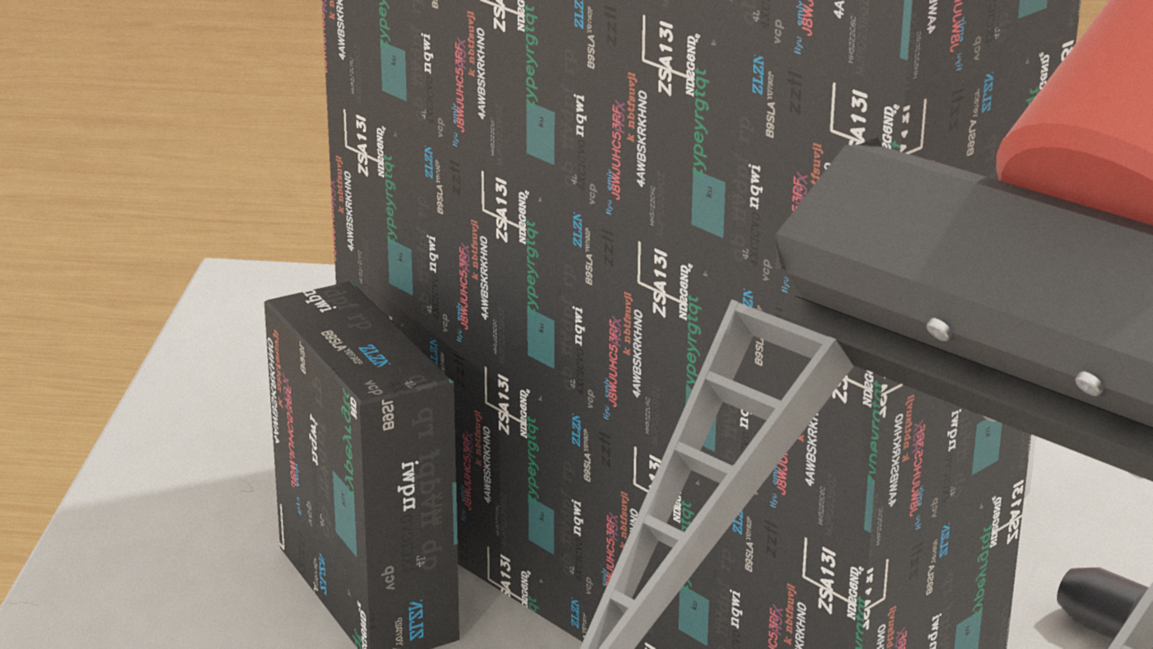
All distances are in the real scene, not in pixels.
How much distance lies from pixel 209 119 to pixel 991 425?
250.6 centimetres

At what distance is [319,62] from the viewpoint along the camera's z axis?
3.151m

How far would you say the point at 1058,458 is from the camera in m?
0.709

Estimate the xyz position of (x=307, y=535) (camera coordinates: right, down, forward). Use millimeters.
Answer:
(-76, 59, 633)

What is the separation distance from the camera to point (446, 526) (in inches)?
23.66

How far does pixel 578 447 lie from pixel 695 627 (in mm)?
56

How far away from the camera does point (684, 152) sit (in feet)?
1.723

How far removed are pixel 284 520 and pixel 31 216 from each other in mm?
2126

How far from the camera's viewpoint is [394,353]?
1.949 feet

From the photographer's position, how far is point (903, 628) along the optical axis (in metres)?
0.545

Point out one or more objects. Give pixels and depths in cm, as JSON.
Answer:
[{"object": "box", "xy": [364, 468], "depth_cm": 58.0}]

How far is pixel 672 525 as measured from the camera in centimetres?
57.3

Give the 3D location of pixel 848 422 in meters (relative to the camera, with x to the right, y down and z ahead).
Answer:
(0.062, 0.022, 0.513)

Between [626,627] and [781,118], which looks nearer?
[626,627]

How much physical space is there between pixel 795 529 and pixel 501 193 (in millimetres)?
118

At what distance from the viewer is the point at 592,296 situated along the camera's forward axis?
0.567 m

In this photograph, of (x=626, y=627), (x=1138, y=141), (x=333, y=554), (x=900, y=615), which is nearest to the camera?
(x=1138, y=141)

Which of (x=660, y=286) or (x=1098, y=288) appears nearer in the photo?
(x=1098, y=288)
